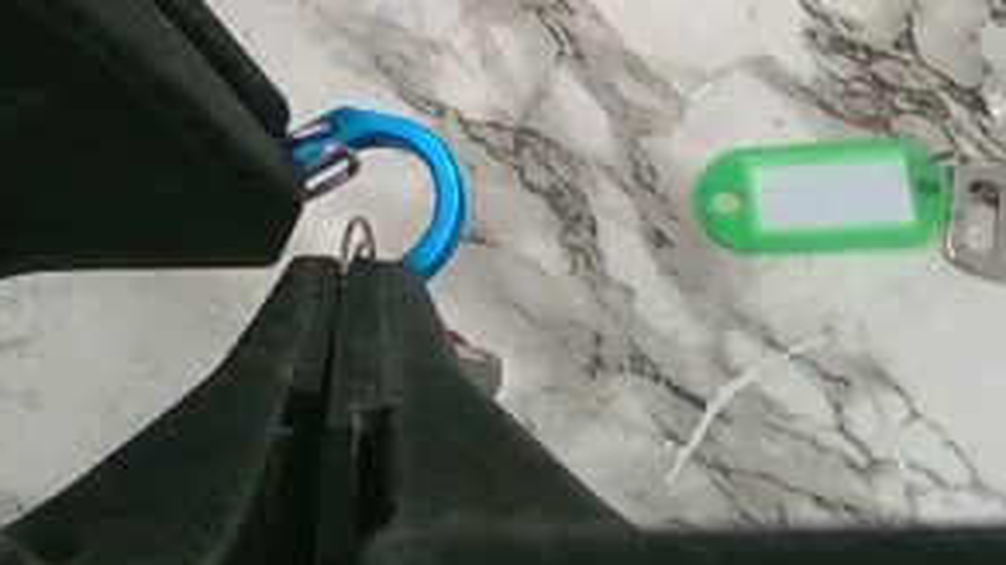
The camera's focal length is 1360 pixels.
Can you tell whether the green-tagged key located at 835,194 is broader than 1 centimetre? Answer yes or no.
yes

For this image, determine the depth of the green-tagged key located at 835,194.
26.6 centimetres

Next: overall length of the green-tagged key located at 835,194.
4.8 centimetres

